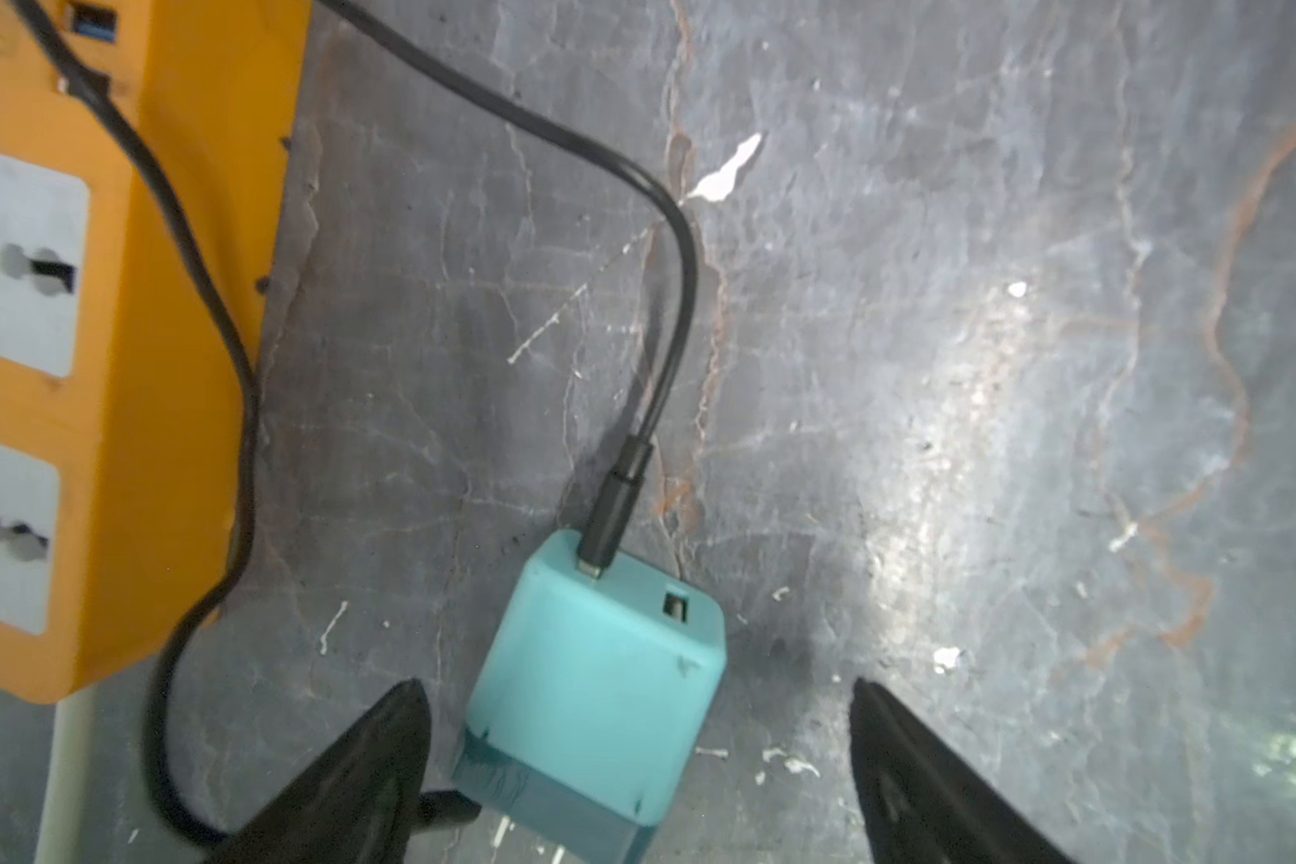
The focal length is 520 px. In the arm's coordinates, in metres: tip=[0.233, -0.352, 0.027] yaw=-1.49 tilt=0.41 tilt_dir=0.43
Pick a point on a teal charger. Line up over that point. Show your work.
Teal charger: pixel (594, 709)
Going straight down, the gripper lands at: (636, 708)
Gap right in the picture ≈ -0.007 m
Gap up in the picture ≈ 0.005 m
Picture right, in the arm's axes = (cos(yaw), sin(yaw)) = (cos(-1.49), sin(-1.49)) = (0.081, -0.997)
Picture up, in the arm's axes = (-sin(yaw), cos(yaw)) = (0.997, 0.081)
Move = gap right * picture right + gap up * picture up = -0.007 * (0.081, -0.997) + 0.005 * (0.997, 0.081) = (0.004, 0.007) m
Target = tip + move = (0.233, -0.352) + (0.004, 0.007) = (0.237, -0.345) m
Distance to move = sqrt(0.004^2 + 0.007^2) = 0.008 m
Lined up to begin with (within 0.02 m)? 0.008 < 0.02, so yes
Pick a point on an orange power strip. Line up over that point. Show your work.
Orange power strip: pixel (172, 262)
Going straight down, the gripper lands at: (636, 708)
Gap right in the picture ≈ -0.091 m
Gap up in the picture ≈ 0.077 m
Picture right, in the arm's axes = (cos(yaw), sin(yaw)) = (cos(-1.49), sin(-1.49)) = (0.081, -0.997)
Picture up, in the arm's axes = (-sin(yaw), cos(yaw)) = (0.997, 0.081)
Move = gap right * picture right + gap up * picture up = -0.091 * (0.081, -0.997) + 0.077 * (0.997, 0.081) = (0.069, 0.097) m
Target = tip + move = (0.233, -0.352) + (0.069, 0.097) = (0.302, -0.255) m
Distance to move = sqrt(0.069^2 + 0.097^2) = 0.119 m
Lined up to begin with (within 0.02 m)? 0.119 >= 0.02, so no
